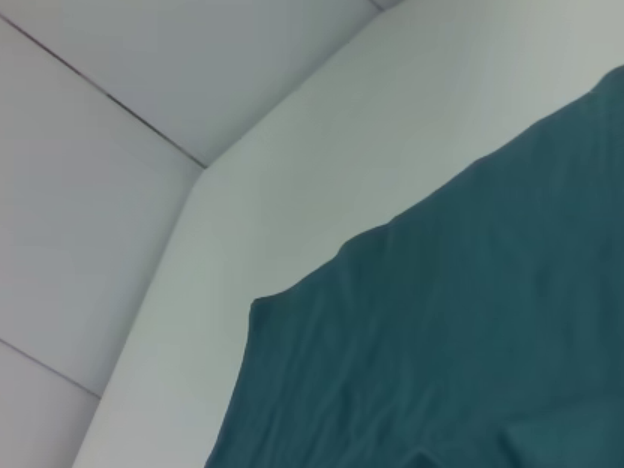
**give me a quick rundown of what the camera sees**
A piece of dark teal fabric is spread over a smooth white surface, with some folds near the bottom of the view. Behind it on the upper left are pale grey-white panels with thin dark seams. The view is tilted.

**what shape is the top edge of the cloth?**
It's a slightly wavy line running diagonally up to the right.

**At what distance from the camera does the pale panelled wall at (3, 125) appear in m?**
1.167 m

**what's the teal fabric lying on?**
a plain white surface

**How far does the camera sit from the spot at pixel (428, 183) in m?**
0.703 m

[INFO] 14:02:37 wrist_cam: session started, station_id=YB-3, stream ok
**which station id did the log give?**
YB-3

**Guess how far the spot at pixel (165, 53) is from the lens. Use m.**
1.206 m

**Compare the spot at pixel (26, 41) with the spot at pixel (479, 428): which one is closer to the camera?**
the spot at pixel (479, 428)

